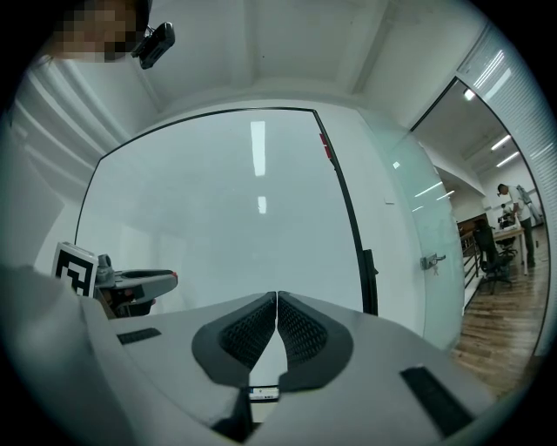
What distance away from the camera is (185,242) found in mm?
275

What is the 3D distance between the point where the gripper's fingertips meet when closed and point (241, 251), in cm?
18.9

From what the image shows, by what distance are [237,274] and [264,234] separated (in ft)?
0.345

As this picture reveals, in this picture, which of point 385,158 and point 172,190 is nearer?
point 172,190

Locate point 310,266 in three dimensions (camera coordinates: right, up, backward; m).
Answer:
(0.071, -0.090, -0.282)

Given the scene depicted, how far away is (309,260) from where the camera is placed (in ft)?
0.939

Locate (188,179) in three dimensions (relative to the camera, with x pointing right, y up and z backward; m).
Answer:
(-0.252, 0.133, -0.319)

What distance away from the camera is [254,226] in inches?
11.69

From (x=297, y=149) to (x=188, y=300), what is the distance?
499 millimetres

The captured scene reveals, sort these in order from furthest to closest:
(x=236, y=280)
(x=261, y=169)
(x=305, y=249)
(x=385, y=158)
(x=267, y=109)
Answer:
1. (x=385, y=158)
2. (x=267, y=109)
3. (x=261, y=169)
4. (x=305, y=249)
5. (x=236, y=280)

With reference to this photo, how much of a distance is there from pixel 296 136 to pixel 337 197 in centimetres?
24.8

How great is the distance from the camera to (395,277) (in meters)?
0.537

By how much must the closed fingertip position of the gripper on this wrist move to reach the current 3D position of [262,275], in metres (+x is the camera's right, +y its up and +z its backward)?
(-0.026, -0.052, -0.163)

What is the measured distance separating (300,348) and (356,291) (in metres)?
0.277

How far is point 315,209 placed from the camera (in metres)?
0.320

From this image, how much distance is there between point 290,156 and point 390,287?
0.770 metres

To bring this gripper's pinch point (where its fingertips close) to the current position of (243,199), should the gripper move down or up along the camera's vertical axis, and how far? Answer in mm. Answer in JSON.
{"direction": "up", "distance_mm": 120}

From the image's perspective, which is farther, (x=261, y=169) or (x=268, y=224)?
(x=261, y=169)

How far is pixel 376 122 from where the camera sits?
0.913 meters

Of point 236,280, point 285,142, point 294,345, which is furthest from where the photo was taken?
point 285,142

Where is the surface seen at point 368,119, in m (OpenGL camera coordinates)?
(0.873, 1.029, -0.918)

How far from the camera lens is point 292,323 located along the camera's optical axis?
8.4cm

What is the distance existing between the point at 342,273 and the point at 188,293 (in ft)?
1.170

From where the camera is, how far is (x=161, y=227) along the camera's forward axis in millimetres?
278

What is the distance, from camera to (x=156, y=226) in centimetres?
27.8

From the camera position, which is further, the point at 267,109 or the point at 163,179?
the point at 267,109

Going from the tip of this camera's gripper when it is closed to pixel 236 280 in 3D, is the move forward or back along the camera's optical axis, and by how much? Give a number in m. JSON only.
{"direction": "forward", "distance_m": 0.156}
